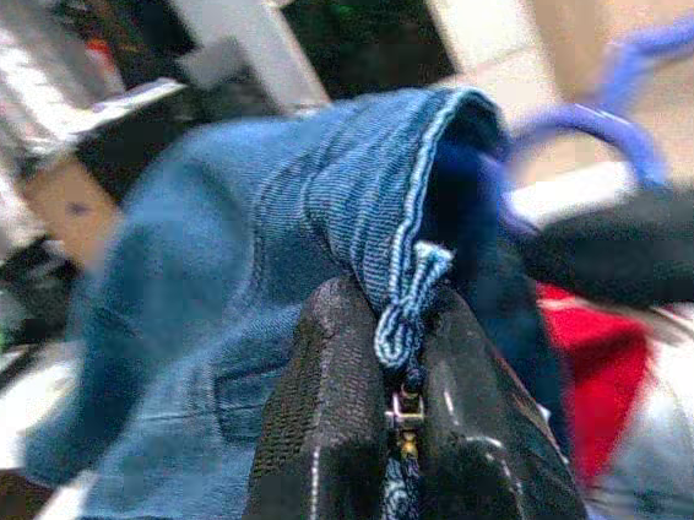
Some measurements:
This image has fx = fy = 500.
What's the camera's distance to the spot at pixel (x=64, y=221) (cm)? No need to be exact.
That's 90 cm.
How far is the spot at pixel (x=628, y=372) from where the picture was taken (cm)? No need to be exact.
Maybe 26 cm.
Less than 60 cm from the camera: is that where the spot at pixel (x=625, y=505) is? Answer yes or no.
yes
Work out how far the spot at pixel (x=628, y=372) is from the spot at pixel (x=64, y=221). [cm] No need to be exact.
Estimated: 94 cm.
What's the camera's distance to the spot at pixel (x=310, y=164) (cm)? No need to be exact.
12 cm or so.
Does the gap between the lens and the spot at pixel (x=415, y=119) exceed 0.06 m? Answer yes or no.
yes
